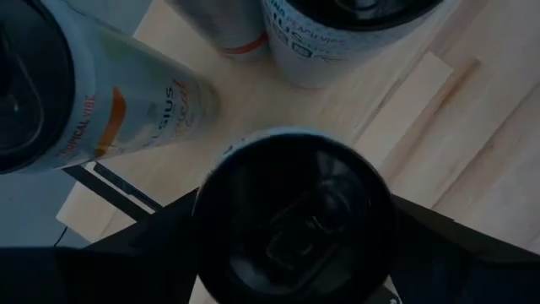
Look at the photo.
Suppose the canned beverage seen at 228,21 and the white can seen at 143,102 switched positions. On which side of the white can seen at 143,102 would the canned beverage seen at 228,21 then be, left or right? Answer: left
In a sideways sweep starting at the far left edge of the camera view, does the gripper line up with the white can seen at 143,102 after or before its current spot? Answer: before
